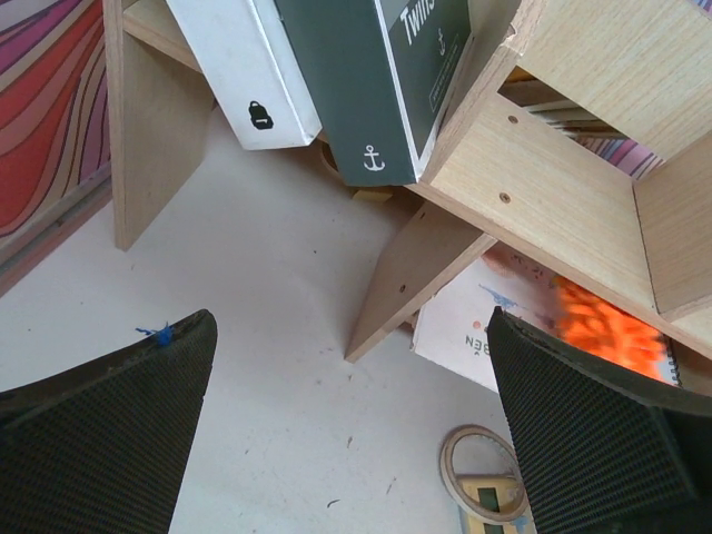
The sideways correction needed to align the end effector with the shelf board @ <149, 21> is 107 millimetres left.
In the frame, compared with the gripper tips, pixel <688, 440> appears lower.
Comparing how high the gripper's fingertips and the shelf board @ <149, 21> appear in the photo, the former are lower.
